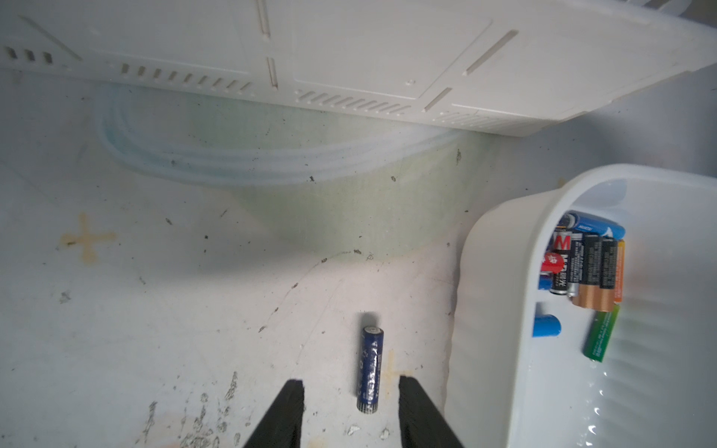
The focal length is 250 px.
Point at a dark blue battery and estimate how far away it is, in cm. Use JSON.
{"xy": [372, 335], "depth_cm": 15.1}
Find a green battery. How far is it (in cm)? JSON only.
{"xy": [601, 330], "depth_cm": 18.6}
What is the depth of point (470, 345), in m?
0.143
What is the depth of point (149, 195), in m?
0.132
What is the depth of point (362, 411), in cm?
15.4
